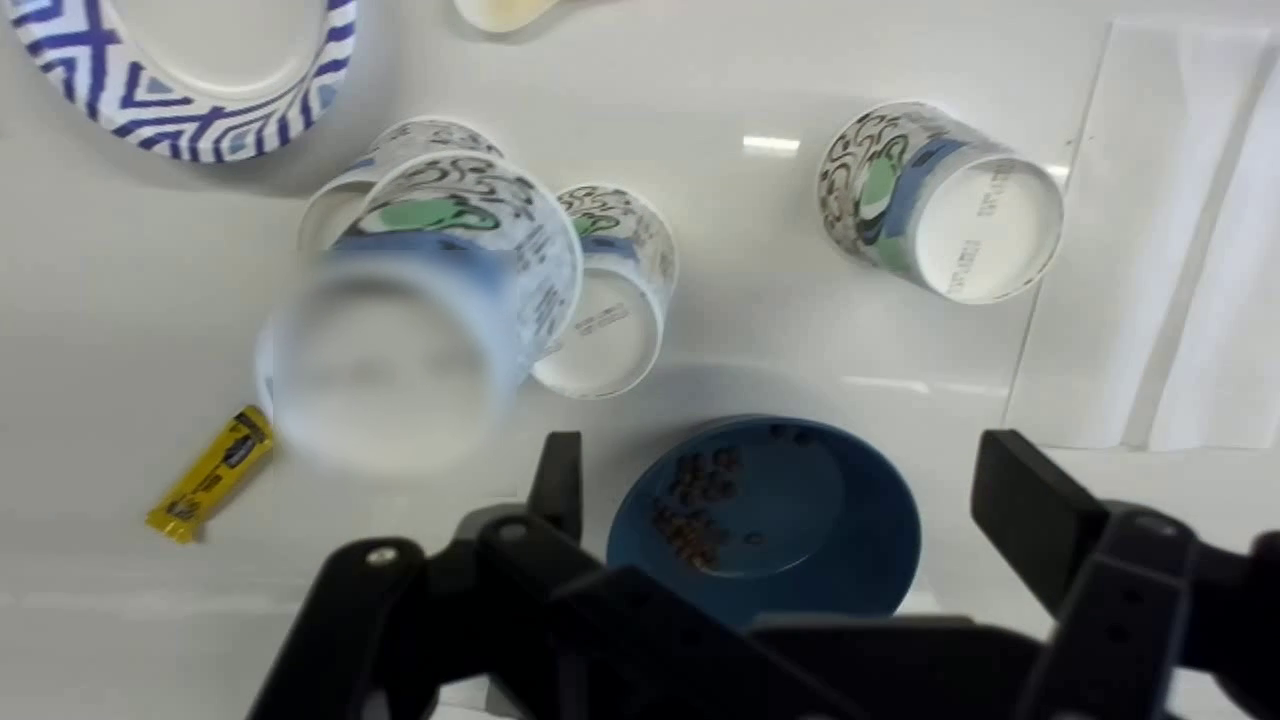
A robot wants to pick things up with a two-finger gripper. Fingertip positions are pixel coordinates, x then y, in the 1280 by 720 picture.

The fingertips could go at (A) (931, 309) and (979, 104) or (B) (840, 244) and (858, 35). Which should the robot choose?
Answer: A

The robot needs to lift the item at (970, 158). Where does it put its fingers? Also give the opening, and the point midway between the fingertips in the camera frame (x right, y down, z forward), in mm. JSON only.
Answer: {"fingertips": [[897, 298], [1001, 116]], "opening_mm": 85, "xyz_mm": [130, -66, 316]}

